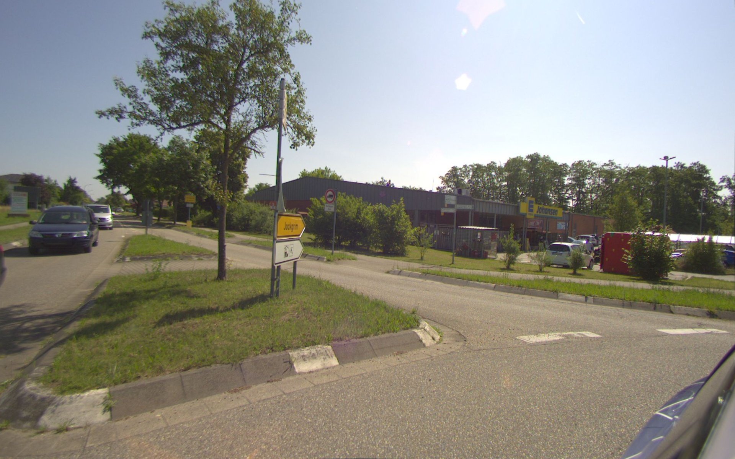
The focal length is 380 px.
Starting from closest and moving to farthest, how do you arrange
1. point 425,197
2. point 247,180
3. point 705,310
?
point 705,310 < point 425,197 < point 247,180

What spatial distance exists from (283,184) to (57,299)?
49.0 metres

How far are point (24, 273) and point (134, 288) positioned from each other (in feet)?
14.9

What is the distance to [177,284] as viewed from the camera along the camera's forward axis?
22.7 ft

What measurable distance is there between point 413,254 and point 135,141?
60605 mm

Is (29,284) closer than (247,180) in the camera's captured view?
Yes

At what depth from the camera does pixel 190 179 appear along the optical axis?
3707cm

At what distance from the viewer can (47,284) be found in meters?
7.70

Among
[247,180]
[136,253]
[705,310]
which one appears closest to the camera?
[705,310]

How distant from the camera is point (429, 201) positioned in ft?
116

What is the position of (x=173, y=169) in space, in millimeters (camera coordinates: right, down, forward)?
(-17994, -5133, 36253)

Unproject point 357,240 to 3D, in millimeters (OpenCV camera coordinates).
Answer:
(-337, 976, 24926)

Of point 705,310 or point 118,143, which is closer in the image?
point 705,310

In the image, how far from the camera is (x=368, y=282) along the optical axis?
9.73 meters

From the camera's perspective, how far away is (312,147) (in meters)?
8.18

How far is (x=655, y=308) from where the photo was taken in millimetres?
8717

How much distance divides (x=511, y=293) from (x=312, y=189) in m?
41.4

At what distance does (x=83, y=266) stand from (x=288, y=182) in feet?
144

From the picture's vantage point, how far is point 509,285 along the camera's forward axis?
1028 centimetres

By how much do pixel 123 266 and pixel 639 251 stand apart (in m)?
20.4

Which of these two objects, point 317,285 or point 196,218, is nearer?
point 317,285

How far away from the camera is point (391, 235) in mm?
21612

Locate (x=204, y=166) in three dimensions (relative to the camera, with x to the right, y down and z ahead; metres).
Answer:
(-16.00, -5.71, 38.41)
